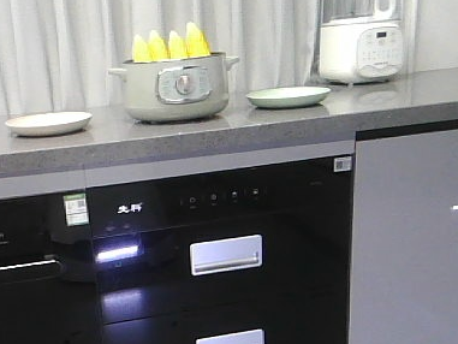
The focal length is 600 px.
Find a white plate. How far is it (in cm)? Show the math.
Pixel: (31, 128)
Edges: (9, 128), (89, 120)
Size in pixels = √((89 − 9)² + (128 − 120)²) = 80 px
Real size ≈ 17.4 cm
Depth = focal length × real size / size in pixels = 600 × 17.4 / 80 = 130.5 cm
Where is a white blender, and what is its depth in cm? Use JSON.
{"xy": [360, 33], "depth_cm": 163.1}
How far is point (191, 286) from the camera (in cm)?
133.2
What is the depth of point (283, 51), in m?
1.809
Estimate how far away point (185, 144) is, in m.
1.211
